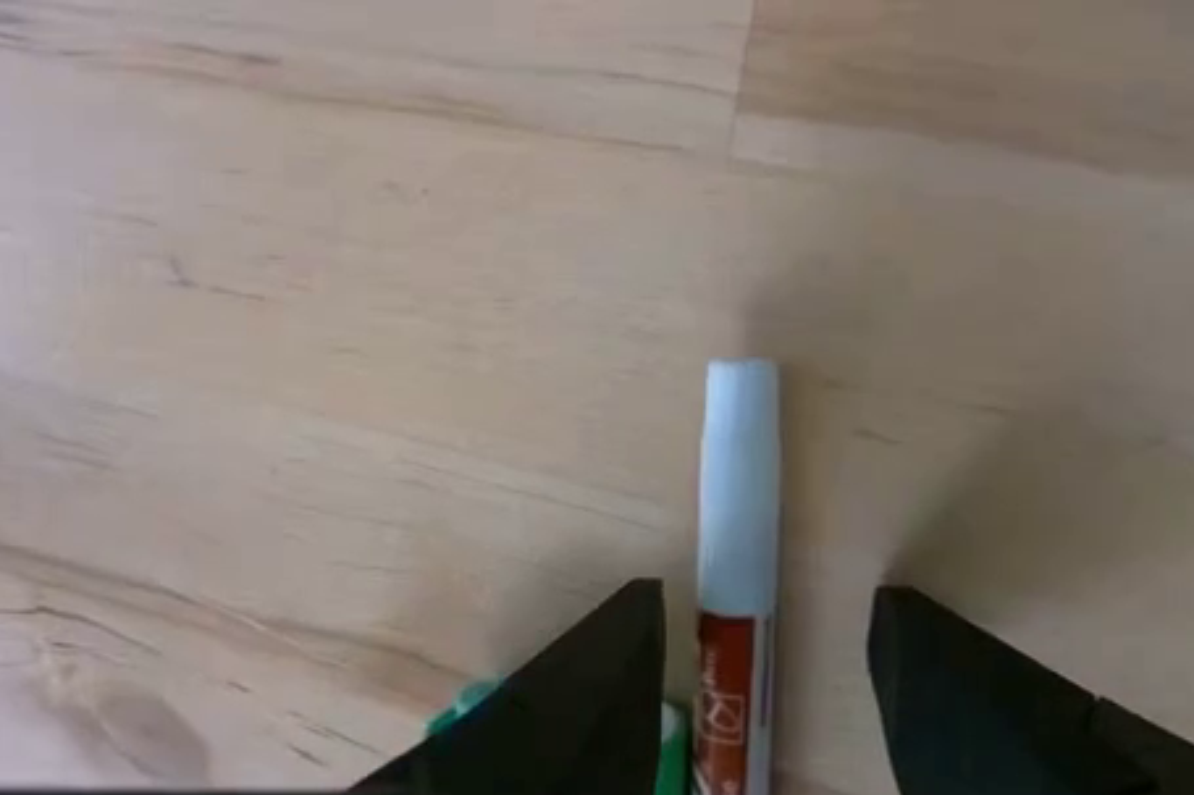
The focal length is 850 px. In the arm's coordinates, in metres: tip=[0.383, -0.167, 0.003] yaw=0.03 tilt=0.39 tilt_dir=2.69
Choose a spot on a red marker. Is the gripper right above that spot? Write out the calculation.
Red marker: pixel (736, 654)
Going straight down, the gripper lands at: (787, 628)
Error right in the picture ≈ -0.003 m
Error up in the picture ≈ 0.000 m
Picture right, in the arm's axes = (cos(yaw), sin(yaw)) = (cos(0.03), sin(0.03)) = (1.000, 0.030)
Picture up, in the arm's axes = (-sin(yaw), cos(yaw)) = (-0.030, 1.000)
Move = error right × picture right + error up × picture up = -0.003 × (1.000, 0.030) + 0.000 × (-0.030, 1.000) = (-0.003, 0.000) m
New position = tip + move = (0.383, -0.167) + (-0.003, 0.000) = (0.380, -0.167) m
Distance to move = √((-0.003)² + 0.000²) = 0.003 m
Lined up (within 0.02 m)? 0.003 < 0.02, so yes
